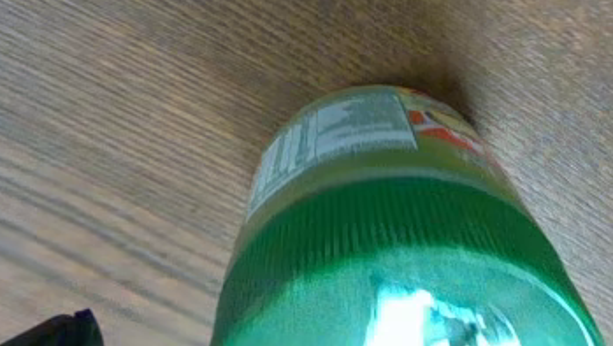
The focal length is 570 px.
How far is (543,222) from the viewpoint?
0.169m

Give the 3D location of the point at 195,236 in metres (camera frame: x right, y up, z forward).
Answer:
(-0.032, -0.018, 0.175)

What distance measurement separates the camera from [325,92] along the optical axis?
0.509 ft

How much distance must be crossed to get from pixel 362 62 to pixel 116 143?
0.234ft

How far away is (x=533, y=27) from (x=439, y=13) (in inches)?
1.01

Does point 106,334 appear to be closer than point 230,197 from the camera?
No

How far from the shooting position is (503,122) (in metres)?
0.157

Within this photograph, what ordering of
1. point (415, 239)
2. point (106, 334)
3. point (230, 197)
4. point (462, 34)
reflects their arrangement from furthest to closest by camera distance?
point (106, 334) → point (230, 197) → point (462, 34) → point (415, 239)

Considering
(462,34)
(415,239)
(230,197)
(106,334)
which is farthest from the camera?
(106,334)

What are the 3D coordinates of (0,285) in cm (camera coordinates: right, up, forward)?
(-9.1, -3.3, 18.3)

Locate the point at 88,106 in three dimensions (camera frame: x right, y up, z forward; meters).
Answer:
(-0.058, 0.018, 0.159)

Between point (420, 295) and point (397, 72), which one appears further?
point (397, 72)

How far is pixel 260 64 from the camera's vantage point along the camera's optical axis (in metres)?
0.153

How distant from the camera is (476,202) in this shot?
0.312 feet

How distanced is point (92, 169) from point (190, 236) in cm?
3.3

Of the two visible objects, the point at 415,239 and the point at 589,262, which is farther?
the point at 589,262

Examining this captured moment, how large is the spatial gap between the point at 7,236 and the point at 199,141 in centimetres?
6.4

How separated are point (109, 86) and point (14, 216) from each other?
0.050m

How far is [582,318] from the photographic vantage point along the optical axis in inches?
3.35

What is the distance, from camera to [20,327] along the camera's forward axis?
189 mm

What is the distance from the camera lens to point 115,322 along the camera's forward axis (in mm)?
188

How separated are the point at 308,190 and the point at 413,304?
3.0cm

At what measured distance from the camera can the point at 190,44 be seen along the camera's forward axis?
0.151 m
